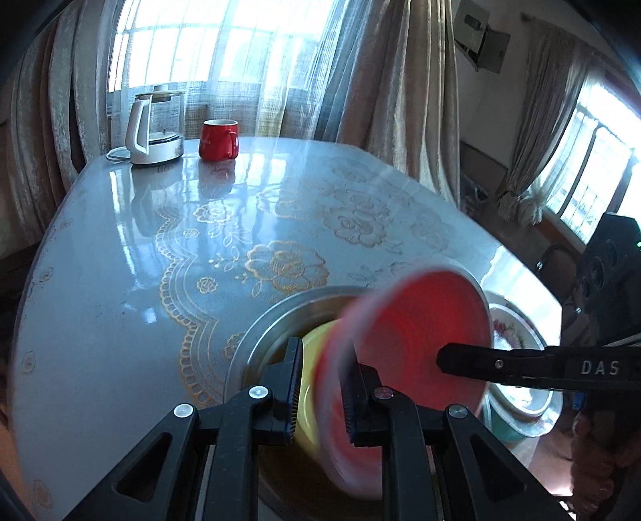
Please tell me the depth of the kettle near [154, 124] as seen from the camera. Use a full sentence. The picture puts the kettle near [154, 124] at a depth of 0.628 m.
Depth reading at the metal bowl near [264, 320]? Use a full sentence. The metal bowl near [264, 320] is at a depth of 0.148 m.
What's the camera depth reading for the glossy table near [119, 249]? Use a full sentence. The glossy table near [119, 249] lies at roughly 0.223 m from the camera.
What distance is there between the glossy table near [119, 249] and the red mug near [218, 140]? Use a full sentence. Taking depth into account, the glossy table near [119, 249] and the red mug near [218, 140] are 0.325 m apart.
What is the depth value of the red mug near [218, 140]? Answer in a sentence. The camera's distance to the red mug near [218, 140] comes out to 0.424 m.
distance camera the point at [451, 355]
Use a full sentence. The picture puts the point at [451, 355] at a depth of 0.122 m.
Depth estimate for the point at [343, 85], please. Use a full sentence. The point at [343, 85] has a depth from the camera of 0.864 m.
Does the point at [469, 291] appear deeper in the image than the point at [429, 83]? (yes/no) no
